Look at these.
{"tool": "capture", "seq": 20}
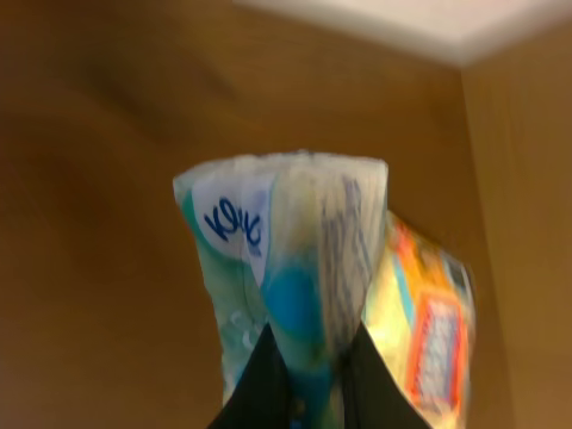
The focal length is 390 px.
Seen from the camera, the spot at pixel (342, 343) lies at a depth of 79 millimetres.
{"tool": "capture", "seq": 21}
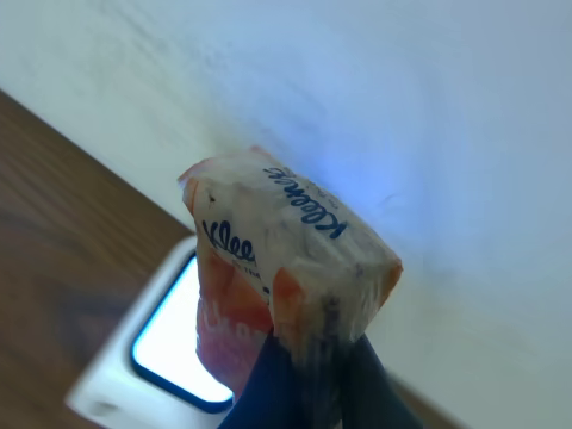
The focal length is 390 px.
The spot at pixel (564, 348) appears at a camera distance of 257 millimetres.
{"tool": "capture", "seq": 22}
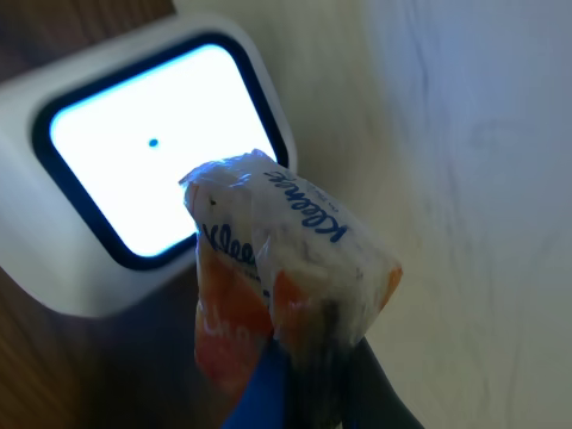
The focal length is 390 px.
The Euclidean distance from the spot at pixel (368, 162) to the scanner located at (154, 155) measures 119 millimetres.
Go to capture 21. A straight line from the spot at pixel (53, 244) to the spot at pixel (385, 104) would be 249 millimetres long.
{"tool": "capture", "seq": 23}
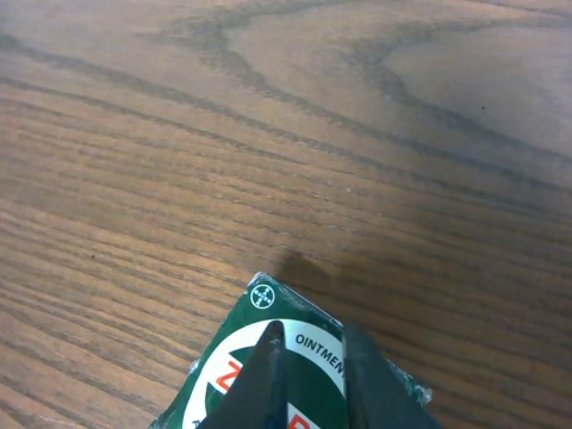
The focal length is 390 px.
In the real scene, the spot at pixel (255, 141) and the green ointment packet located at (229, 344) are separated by 92 millimetres, point to point.
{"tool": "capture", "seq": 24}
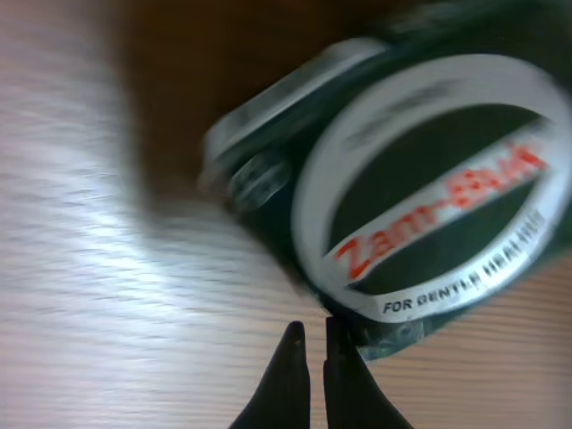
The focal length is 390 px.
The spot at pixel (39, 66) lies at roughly 73 millimetres from the camera.
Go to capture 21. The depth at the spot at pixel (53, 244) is 286 millimetres.
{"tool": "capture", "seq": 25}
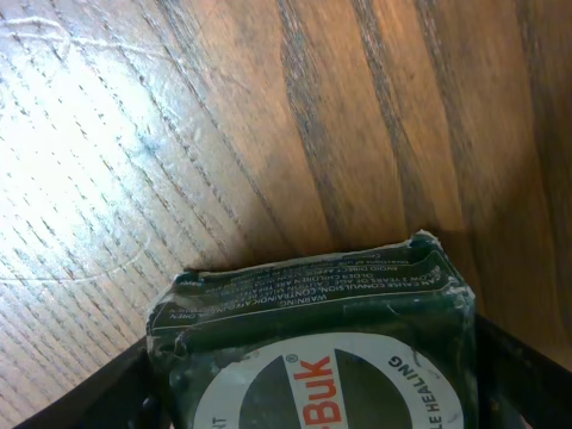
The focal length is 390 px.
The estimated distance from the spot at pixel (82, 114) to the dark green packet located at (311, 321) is 63 millimetres.
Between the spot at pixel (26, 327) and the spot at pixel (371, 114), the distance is 101 millimetres.
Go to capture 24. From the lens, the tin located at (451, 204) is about 81 millimetres away.
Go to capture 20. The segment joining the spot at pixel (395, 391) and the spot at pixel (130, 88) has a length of 243 millimetres.
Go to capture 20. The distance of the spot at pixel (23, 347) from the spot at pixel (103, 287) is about 45 millimetres.
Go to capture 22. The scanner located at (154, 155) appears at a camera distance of 150 millimetres.
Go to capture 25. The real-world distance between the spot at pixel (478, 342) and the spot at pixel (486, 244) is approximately 23 millimetres.
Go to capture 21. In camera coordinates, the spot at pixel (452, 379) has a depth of 345 millimetres.
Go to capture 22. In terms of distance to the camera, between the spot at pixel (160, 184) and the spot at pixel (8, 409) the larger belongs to the spot at pixel (8, 409).
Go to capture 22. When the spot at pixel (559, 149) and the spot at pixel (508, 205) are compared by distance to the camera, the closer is the spot at pixel (559, 149).
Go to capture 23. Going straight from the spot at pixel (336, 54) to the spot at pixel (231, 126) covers 62 millimetres.
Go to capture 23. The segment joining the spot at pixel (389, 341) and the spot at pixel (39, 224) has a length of 158 millimetres.
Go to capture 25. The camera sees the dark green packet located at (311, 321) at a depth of 71 millimetres.
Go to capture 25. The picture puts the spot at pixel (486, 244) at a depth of 90 millimetres.
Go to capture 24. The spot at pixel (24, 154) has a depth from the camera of 80 millimetres.
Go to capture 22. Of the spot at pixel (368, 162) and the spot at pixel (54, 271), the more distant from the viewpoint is the spot at pixel (368, 162).
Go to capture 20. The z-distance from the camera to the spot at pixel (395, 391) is 62 millimetres.
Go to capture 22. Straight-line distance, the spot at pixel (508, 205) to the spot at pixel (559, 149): 36 millimetres.
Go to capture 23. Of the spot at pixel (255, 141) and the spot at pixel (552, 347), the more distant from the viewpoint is the spot at pixel (255, 141).
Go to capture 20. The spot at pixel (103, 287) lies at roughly 224 millimetres from the camera.
